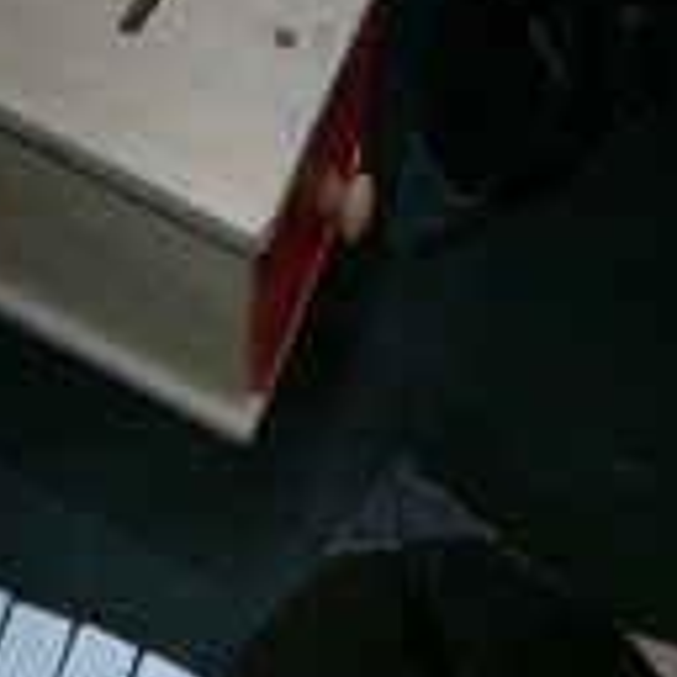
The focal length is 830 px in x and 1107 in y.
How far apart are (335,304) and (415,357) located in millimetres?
44

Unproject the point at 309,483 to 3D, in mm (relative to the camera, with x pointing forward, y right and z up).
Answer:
(368, -13, -49)

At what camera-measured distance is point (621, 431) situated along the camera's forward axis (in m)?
0.405

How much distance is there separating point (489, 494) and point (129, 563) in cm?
16.1

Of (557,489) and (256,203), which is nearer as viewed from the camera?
(256,203)

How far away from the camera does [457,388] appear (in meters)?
0.402

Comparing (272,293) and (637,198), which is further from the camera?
(637,198)

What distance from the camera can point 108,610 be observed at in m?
0.331

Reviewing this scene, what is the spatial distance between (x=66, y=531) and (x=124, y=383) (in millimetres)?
58

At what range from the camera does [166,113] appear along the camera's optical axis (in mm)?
298

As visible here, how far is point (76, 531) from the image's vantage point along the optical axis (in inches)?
13.54

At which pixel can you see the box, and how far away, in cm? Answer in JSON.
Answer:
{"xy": [150, 71], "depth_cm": 30.6}

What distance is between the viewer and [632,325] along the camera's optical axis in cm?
43.6

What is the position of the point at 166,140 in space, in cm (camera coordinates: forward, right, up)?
(29.3, -6.0, 5.2)

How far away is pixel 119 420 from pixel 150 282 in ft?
0.206

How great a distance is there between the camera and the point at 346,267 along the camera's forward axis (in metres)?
0.425

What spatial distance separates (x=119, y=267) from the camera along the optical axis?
13.08 inches
